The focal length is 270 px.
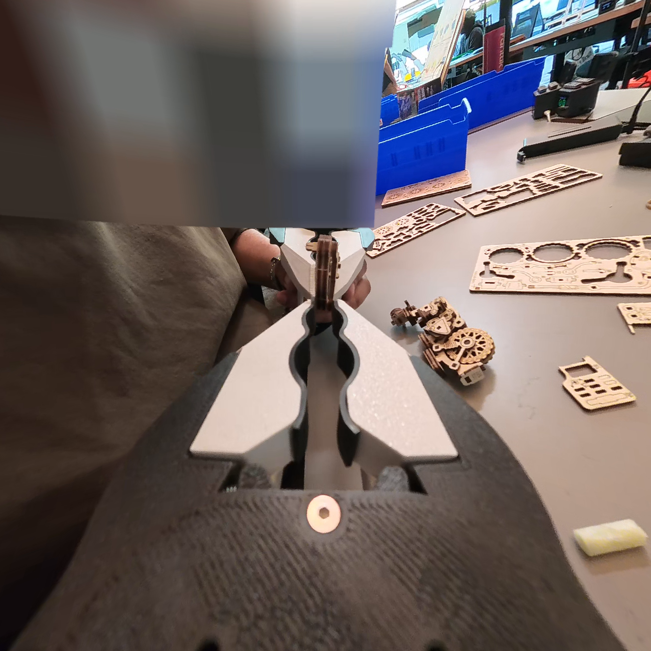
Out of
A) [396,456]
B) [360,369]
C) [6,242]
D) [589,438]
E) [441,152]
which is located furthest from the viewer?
[441,152]

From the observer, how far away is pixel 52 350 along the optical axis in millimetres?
143

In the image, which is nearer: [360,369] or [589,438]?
[360,369]

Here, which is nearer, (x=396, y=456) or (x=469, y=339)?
(x=396, y=456)

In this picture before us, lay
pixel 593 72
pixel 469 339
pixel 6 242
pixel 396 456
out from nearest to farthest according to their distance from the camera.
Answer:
pixel 396 456, pixel 6 242, pixel 469 339, pixel 593 72

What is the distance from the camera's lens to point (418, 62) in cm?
412.4

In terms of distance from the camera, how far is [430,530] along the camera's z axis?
0.157 feet

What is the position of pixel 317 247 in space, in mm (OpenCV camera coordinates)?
(-4, -37, 128)

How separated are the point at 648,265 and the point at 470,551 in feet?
1.088

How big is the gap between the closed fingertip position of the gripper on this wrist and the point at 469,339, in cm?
13.0

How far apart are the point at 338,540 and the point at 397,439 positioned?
0.027 metres

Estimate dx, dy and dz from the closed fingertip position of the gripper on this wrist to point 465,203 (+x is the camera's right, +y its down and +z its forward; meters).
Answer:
(0.234, -0.189, 0.302)

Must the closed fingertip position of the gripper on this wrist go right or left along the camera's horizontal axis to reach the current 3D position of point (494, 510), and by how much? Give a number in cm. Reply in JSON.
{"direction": "right", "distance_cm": 3.4}

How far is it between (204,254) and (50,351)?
16.6 cm

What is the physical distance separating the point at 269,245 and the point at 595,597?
0.414 metres

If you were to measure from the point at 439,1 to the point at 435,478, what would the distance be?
22.090 ft

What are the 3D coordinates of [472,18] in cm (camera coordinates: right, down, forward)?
(195.4, -407.6, 362.2)

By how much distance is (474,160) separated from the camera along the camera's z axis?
60.0cm

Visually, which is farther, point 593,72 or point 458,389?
point 593,72

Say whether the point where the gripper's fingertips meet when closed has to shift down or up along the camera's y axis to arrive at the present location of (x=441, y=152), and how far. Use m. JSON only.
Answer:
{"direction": "up", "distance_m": 0.330}

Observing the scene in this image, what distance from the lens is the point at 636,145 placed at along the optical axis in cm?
35.6

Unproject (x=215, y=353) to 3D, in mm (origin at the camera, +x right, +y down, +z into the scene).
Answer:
(-100, 25, 248)

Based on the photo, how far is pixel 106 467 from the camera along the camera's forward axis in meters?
0.150

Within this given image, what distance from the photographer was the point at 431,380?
84 mm

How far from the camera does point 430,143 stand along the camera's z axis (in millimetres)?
535

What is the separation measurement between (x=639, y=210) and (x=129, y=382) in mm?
513

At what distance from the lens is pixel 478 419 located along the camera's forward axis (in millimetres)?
72
